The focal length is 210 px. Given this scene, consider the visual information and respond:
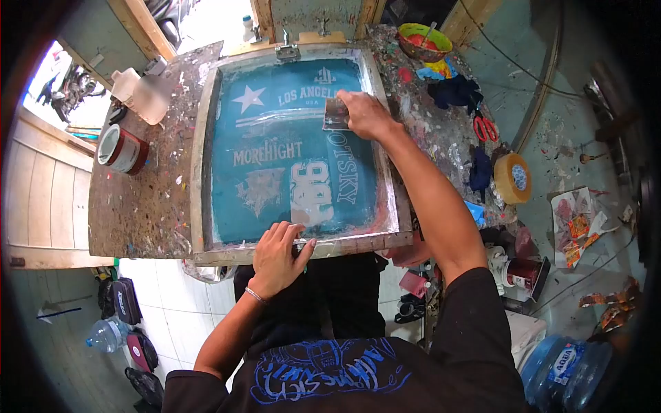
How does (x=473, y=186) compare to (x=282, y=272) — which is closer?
(x=282, y=272)

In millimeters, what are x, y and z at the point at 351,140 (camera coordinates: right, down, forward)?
(49, -164, 461)

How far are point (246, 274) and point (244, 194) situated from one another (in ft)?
0.598

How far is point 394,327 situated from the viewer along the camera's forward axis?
1.012 metres

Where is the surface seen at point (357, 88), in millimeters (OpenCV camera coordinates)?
(73, -327, 485)

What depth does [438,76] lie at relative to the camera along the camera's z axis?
0.490m

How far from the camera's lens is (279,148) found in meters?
0.448

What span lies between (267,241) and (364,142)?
0.300 metres

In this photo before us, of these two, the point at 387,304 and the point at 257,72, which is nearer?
the point at 257,72

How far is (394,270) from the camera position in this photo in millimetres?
1055

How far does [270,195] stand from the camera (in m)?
0.435

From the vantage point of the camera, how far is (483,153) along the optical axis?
453 millimetres

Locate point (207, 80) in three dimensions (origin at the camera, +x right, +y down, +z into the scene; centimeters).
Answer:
(-32.8, -35.8, 41.7)

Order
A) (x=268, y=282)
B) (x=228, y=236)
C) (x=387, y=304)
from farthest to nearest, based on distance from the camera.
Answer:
(x=387, y=304) > (x=228, y=236) > (x=268, y=282)

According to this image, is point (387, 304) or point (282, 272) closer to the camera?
point (282, 272)

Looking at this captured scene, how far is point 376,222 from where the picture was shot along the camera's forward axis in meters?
0.442

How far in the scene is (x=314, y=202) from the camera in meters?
0.443

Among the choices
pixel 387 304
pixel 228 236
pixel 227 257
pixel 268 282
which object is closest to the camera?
pixel 268 282

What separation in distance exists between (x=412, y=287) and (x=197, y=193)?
929 millimetres

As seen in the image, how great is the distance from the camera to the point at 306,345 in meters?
0.327

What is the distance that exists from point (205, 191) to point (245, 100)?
0.834ft

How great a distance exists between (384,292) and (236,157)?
3.155ft

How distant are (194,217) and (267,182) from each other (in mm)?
177
